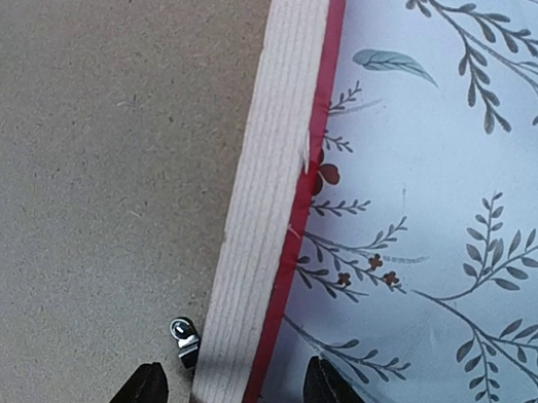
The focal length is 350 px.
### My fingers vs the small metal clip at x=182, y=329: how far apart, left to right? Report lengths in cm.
Left 1.6 centimetres.

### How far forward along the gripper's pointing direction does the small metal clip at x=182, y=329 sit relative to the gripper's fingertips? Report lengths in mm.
15 millimetres.

